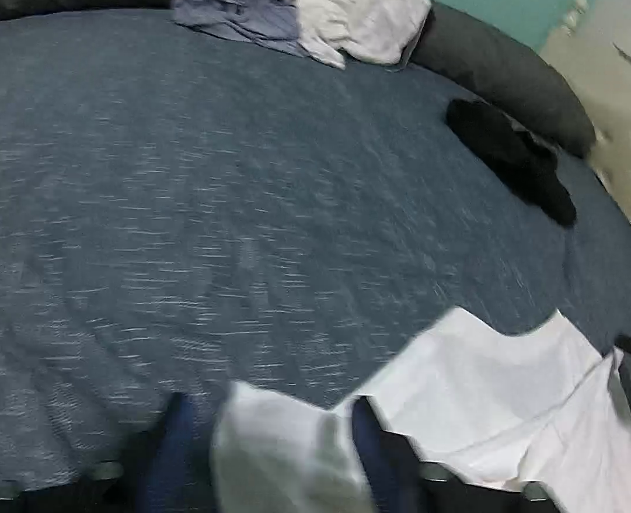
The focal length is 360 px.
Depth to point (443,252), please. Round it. I'd say 29 cm.
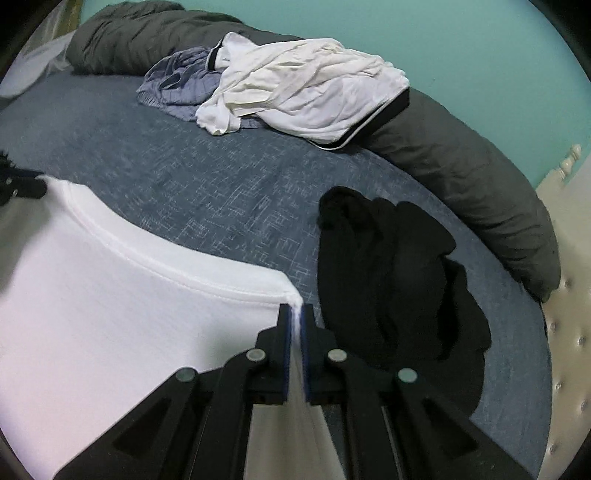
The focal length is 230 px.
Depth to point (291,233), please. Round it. I'd say 22 cm.
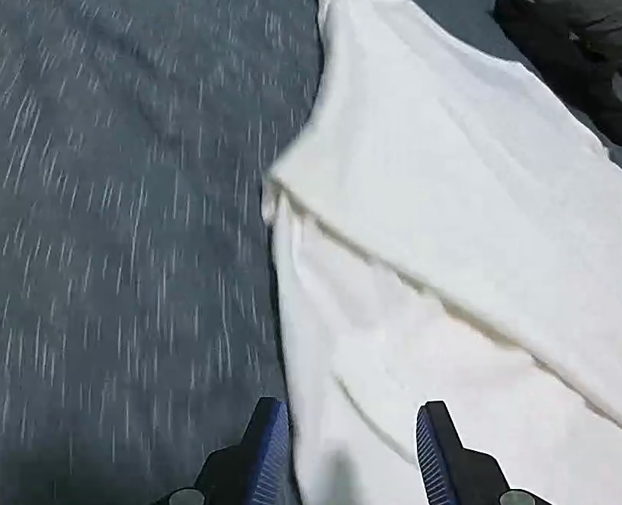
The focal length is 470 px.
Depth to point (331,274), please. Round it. I'd say 21 cm.
